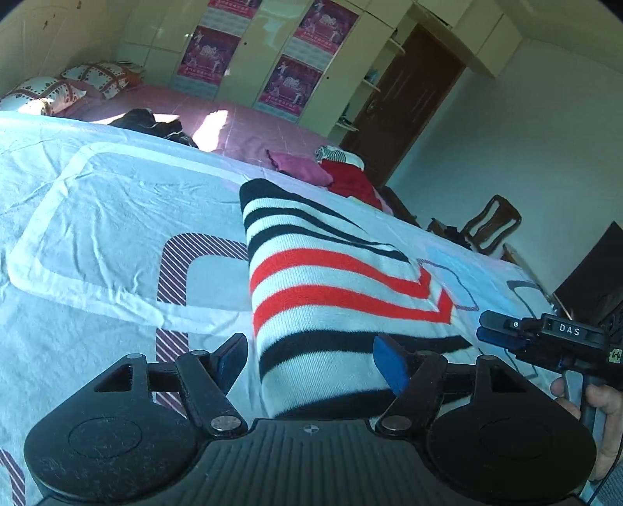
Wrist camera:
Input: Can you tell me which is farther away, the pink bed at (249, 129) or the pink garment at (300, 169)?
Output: pink bed
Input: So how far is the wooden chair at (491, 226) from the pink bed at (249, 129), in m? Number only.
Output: 1.99
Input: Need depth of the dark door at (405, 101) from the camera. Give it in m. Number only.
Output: 2.76
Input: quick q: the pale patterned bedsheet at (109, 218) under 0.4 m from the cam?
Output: yes
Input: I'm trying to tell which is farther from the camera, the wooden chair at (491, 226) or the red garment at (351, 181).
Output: wooden chair
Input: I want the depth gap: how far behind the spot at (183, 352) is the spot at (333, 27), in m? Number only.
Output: 1.57
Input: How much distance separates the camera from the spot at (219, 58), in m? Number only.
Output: 1.76
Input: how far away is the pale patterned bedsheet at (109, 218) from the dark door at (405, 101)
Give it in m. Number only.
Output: 3.36
